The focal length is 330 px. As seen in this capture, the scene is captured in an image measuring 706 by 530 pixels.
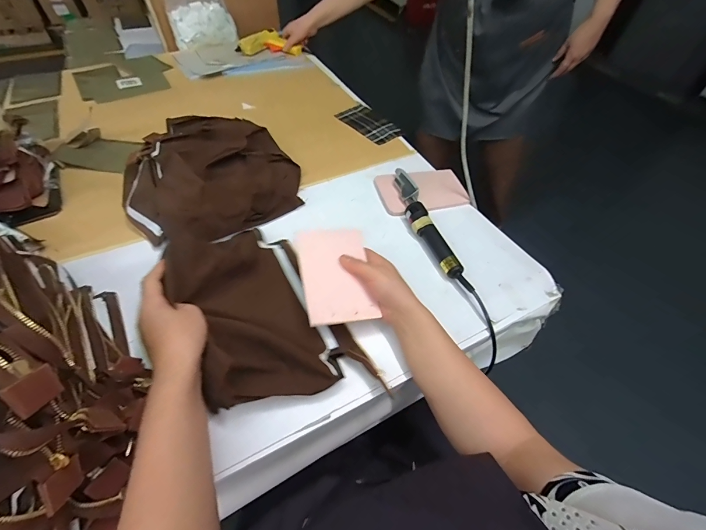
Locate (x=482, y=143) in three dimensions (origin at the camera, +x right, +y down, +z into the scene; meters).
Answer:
(0.502, -0.467, 1.261)

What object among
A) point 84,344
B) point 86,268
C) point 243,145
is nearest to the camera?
point 84,344

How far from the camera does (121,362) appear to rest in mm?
422

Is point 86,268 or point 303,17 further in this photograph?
point 303,17

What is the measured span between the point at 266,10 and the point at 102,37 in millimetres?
691

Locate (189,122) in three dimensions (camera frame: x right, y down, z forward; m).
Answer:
(-0.352, -0.307, 0.707)

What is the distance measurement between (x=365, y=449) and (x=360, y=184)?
1.673 ft

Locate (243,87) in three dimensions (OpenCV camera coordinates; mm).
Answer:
(-313, -507, 936)

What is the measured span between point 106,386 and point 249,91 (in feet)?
2.74

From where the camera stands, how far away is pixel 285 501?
535mm

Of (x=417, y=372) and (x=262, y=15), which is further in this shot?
(x=262, y=15)

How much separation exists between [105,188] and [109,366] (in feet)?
1.36

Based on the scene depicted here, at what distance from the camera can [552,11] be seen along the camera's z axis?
0.86 m

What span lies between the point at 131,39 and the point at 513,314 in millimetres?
1695

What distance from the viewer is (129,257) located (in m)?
0.55

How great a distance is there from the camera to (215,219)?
0.54m

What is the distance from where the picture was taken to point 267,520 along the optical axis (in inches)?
20.02

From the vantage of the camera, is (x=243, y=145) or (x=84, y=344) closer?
(x=84, y=344)

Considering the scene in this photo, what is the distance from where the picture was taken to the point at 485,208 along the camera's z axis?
1.57 m

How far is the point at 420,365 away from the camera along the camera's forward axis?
0.43 m

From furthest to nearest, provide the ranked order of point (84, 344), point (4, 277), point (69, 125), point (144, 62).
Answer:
point (144, 62)
point (69, 125)
point (84, 344)
point (4, 277)

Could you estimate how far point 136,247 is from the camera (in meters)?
0.57

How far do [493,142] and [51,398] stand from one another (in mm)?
1378
